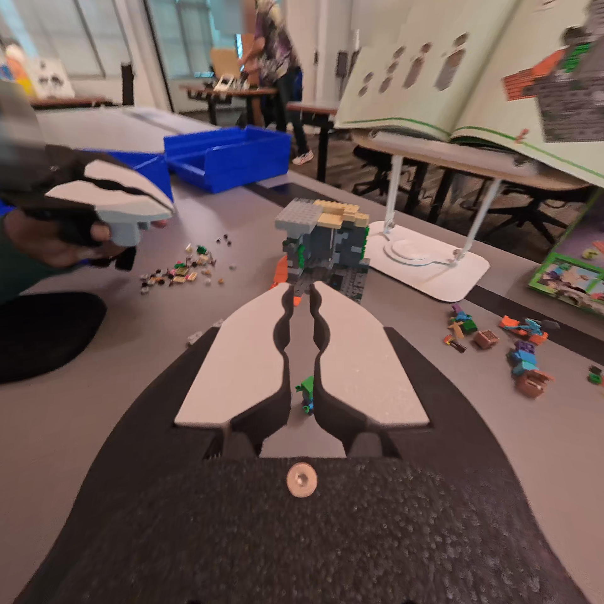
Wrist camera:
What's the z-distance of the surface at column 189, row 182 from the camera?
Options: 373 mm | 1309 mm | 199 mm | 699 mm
699 mm

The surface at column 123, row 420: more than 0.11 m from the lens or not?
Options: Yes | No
No

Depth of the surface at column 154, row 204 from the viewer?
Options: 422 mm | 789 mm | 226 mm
226 mm

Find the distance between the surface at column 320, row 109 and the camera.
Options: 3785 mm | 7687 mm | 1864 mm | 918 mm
1864 mm

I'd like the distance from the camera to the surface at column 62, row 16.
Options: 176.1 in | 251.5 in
176.1 in

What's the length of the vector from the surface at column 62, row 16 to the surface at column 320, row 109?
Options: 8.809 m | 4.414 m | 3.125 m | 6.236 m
6.236 m

